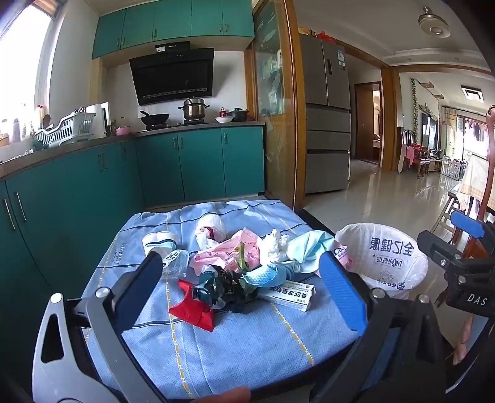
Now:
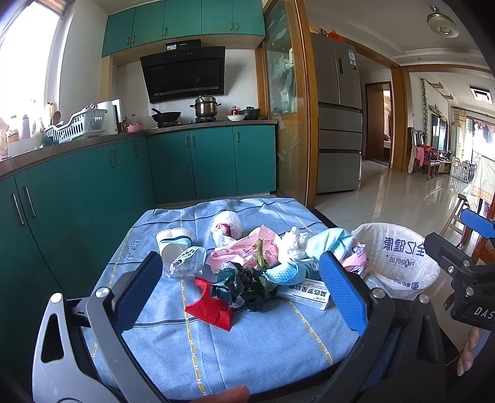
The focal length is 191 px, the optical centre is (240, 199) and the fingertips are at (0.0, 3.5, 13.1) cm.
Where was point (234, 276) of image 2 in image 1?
[214, 279]
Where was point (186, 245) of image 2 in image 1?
[170, 248]
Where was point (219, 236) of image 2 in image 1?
[203, 240]
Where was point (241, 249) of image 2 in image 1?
[223, 251]
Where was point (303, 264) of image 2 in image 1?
[283, 267]
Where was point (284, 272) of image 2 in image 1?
[264, 274]
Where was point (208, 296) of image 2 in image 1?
[190, 298]
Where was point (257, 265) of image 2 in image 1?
[238, 268]
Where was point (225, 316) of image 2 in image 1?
[207, 318]
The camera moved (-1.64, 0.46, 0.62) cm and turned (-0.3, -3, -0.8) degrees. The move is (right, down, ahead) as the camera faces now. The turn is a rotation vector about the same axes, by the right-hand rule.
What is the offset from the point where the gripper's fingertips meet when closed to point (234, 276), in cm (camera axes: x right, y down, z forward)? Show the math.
In image 1: (214, 279)
Lens distortion: too large to triangulate
Estimated depth ≈ 22.4 cm
Right of the camera ≈ -0.6 cm
Down from the camera ≈ 9.7 cm
From the fingertips = (right, down, depth) − fingertips = (-0.6, 9.7, 22.4) − (0.0, 3.5, 13.1) = (-0.6, 6.2, 9.3) cm
Between the fingers? no
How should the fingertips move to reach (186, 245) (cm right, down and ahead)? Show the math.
In image 1: (170, 248)
Lens distortion: small
With the camera's turn undone = (170, 248) rotated by (0.3, 3, 0.8) degrees = (181, 245)
Shift in x = 181 − 186 = -5 px, too small to triangulate
Estimated depth ≈ 36.4 cm
Right of the camera ≈ -10.8 cm
Down from the camera ≈ 9.3 cm
From the fingertips = (right, down, depth) − fingertips = (-10.8, 9.3, 36.4) − (0.0, 3.5, 13.1) = (-10.8, 5.8, 23.3) cm
Between the fingers? no
